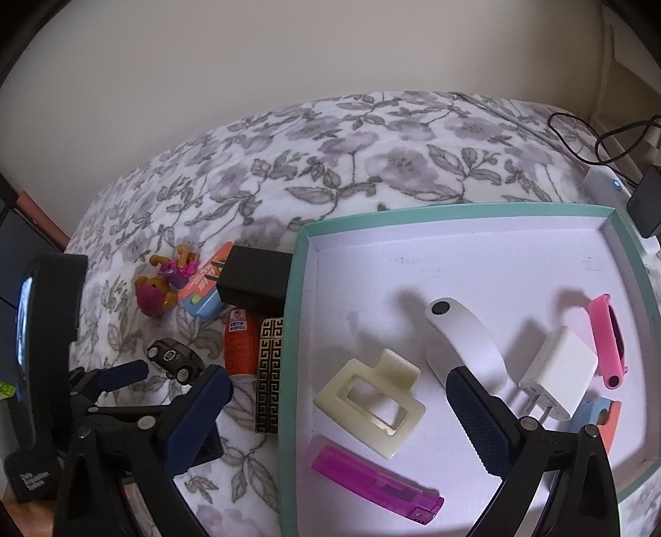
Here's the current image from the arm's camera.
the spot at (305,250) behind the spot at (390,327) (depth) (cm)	2.5
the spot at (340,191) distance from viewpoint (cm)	23.5
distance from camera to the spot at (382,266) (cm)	18.3
